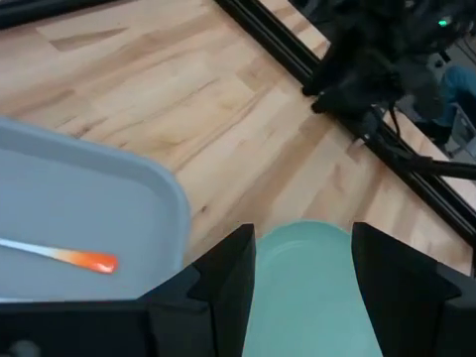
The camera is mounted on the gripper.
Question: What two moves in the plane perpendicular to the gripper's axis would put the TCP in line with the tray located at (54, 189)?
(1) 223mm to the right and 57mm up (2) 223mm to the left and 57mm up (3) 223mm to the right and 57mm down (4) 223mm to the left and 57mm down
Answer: 4

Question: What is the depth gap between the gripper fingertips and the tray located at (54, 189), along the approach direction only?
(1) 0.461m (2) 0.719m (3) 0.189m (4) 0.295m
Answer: 3

